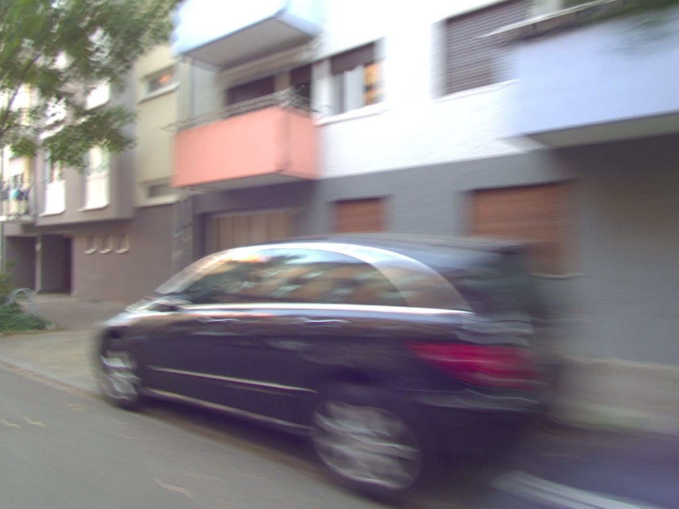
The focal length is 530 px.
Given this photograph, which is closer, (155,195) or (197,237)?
(197,237)

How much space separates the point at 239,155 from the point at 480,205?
4291 mm

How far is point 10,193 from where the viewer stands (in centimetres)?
1680

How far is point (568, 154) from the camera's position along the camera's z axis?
24.4ft

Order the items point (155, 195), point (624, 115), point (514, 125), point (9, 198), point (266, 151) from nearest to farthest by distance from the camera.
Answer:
1. point (624, 115)
2. point (514, 125)
3. point (266, 151)
4. point (155, 195)
5. point (9, 198)

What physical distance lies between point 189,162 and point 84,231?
6885 mm

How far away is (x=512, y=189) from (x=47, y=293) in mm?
16266

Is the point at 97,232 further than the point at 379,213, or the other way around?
the point at 97,232

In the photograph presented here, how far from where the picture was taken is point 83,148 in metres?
12.3

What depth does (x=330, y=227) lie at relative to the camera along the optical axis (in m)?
9.85

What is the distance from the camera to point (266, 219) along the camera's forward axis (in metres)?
11.3

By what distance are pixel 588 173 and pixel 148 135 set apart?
10494 mm

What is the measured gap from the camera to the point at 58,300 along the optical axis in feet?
52.9

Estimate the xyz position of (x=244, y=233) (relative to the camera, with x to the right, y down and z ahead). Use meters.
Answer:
(-2.15, -0.47, 11.69)

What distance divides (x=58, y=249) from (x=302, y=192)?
12218 mm

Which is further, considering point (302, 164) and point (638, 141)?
point (302, 164)

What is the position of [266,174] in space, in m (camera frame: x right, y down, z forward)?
(-1.28, -1.37, 9.10)

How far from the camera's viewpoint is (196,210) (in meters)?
12.2

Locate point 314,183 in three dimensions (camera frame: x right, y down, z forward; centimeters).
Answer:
(-48, -132, 997)

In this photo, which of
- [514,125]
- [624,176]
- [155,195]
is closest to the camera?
[514,125]

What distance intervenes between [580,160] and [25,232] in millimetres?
17909

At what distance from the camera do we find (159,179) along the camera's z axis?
13035 millimetres

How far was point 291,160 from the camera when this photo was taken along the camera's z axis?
9.25 m
